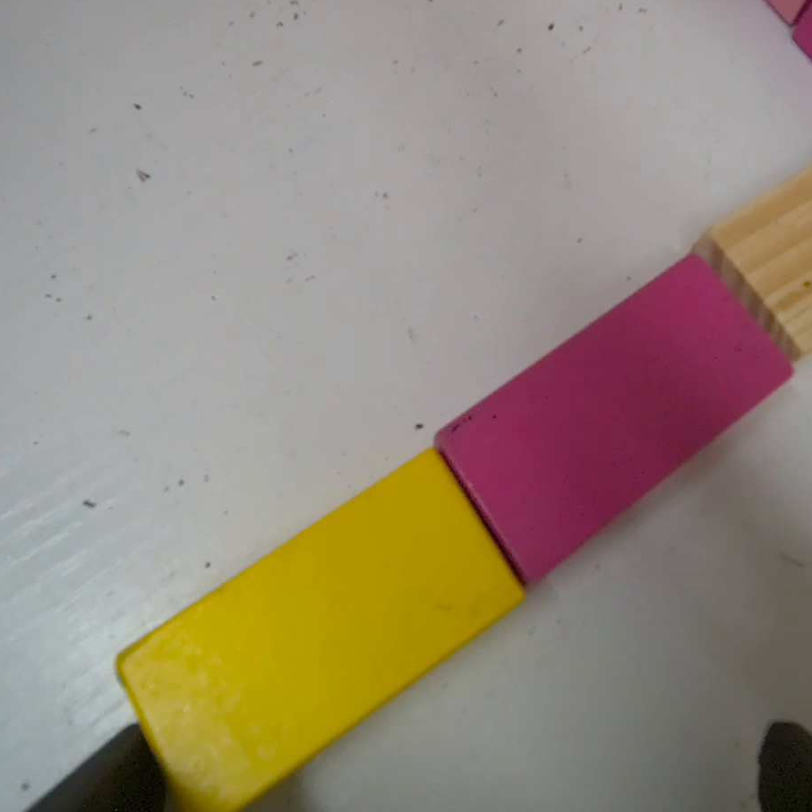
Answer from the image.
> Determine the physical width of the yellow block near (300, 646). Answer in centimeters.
About 2.8 centimeters across.
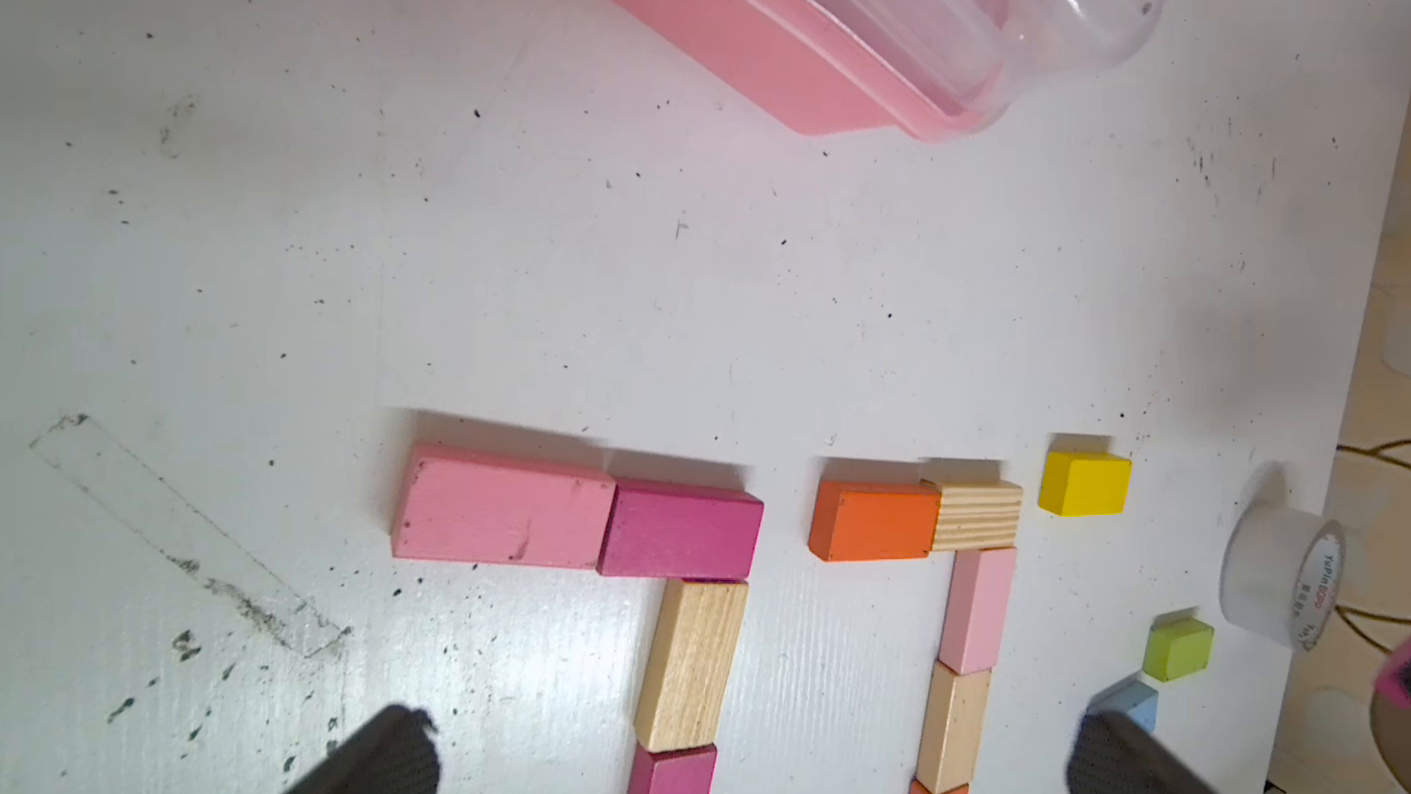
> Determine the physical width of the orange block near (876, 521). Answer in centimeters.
About 3.2 centimeters across.
